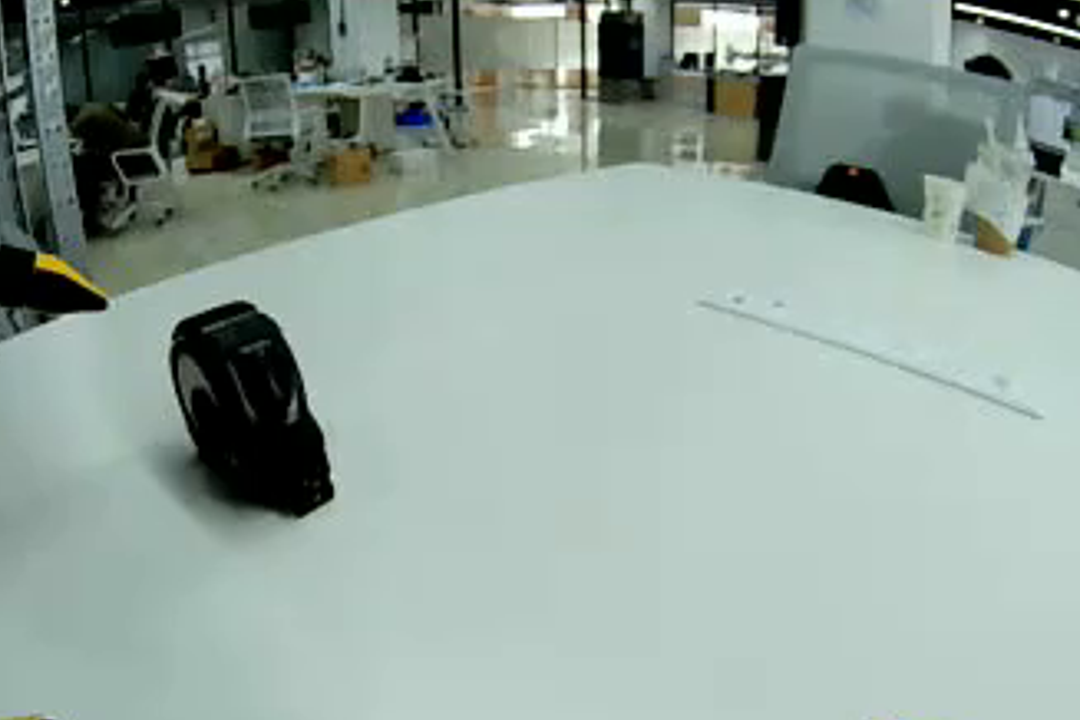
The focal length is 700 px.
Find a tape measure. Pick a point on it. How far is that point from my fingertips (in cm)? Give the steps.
Where the fingertips would meet: pixel (479, 708), depth ~ 12.5 cm
Tape measure: pixel (252, 407), depth ~ 31.2 cm
Ahead = object depth - fingertip depth = 31.2 - 12.5 = 18.7 cm
Right of the fingertips ~ -9.9 cm
Down from the fingertips ~ -5.3 cm
Distance = sqrt(ahead**2 + right**2 + down**2) = sqrt(18.7**2 + (-9.9)**2 + (-5.3)**2) = 21.8 cm
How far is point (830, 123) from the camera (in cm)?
104.2
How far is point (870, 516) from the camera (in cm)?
29.4
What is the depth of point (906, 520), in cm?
28.8
